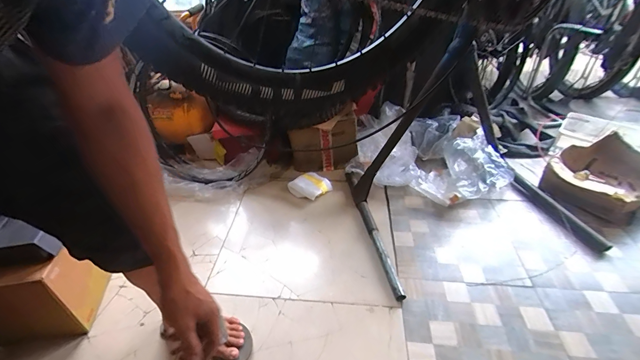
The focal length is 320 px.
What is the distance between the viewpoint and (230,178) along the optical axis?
1331 mm

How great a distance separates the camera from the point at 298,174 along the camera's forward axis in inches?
55.53

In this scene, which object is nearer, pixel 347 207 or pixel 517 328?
pixel 517 328

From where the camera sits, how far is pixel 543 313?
904 mm

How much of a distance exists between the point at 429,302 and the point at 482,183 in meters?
0.558

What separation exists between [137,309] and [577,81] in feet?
8.545

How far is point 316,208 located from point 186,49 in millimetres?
877

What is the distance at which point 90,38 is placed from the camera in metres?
0.276

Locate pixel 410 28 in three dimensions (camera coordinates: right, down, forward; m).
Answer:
(0.180, -0.300, 0.645)

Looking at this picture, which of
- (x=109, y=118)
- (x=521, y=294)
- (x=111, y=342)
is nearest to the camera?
(x=109, y=118)

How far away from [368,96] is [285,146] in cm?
46.9

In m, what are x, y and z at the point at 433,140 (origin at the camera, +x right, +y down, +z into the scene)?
(0.521, -0.180, 1.485)

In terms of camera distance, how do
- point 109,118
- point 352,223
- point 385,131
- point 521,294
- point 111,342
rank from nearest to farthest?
point 109,118, point 111,342, point 521,294, point 352,223, point 385,131

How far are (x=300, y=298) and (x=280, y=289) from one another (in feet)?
0.221

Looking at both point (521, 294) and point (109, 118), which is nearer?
point (109, 118)

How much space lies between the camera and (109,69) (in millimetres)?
328

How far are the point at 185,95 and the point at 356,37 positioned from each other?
741 mm

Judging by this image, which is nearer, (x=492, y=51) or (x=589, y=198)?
(x=589, y=198)

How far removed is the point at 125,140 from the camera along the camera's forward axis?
0.360 m

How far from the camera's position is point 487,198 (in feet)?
4.124

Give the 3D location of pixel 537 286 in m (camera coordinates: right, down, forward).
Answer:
(0.654, 0.320, 0.973)

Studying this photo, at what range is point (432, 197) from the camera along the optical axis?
4.106 feet

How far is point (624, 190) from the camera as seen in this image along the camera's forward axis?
4.115 ft
